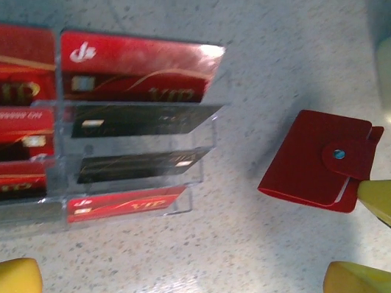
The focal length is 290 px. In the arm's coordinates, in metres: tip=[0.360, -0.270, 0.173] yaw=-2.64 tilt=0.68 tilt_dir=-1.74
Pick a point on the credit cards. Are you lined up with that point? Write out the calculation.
Credit cards: at (136, 60)
Where the gripper would land if lowered straight down: (96, 220)
Error right in the image ≈ 0.002 m
Error up in the image ≈ 0.093 m
Image right, in the arm's axes = (cos(yaw), sin(yaw)) = (cos(-2.64), sin(-2.64)) = (-0.877, -0.481)
Image up, in the arm's axes = (-sin(yaw), cos(yaw)) = (0.481, -0.877)
Move = error right × image right + error up × image up = 0.002 × (-0.877, -0.481) + 0.093 × (0.481, -0.877) = (0.043, -0.083) m
Target = tip + move = (0.360, -0.270) + (0.043, -0.083) = (0.403, -0.353) m
Length of the move = √(0.043² + (-0.083)²) = 0.093 m
Lined up (within 0.02 m)? 0.093 ≥ 0.02, so no
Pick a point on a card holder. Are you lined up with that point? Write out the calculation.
Card holder: at (310, 160)
Where the gripper would land if lowered straight down: (96, 220)
Error right in the image ≈ 0.191 m
Error up in the image ≈ 0.051 m
Image right, in the arm's axes = (cos(yaw), sin(yaw)) = (cos(-2.64), sin(-2.64)) = (-0.877, -0.481)
Image up, in the arm's axes = (-sin(yaw), cos(yaw)) = (0.481, -0.877)
Move = error right × image right + error up × image up = 0.191 × (-0.877, -0.481) + 0.051 × (0.481, -0.877) = (-0.143, -0.137) m
Target = tip + move = (0.360, -0.270) + (-0.143, -0.137) = (0.217, -0.407) m
Length of the move = √((-0.143)² + (-0.137)²) = 0.198 m
Lined up (within 0.02 m)? 0.198 ≥ 0.02, so no
